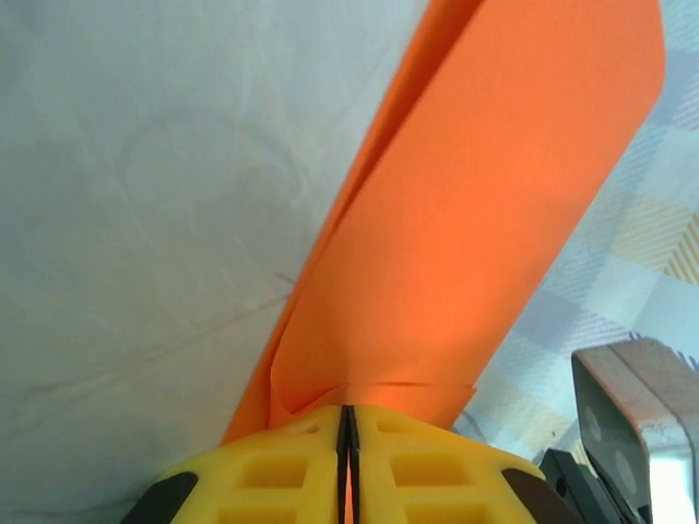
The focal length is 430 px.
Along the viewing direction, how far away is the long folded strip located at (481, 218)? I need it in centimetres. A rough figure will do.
10
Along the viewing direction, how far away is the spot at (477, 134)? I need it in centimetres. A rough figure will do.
8
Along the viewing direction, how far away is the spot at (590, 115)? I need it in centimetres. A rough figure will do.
11
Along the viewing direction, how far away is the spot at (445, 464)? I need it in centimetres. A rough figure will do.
7
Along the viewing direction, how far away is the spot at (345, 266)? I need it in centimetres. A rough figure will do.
7
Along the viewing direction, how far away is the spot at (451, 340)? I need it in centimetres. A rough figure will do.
11
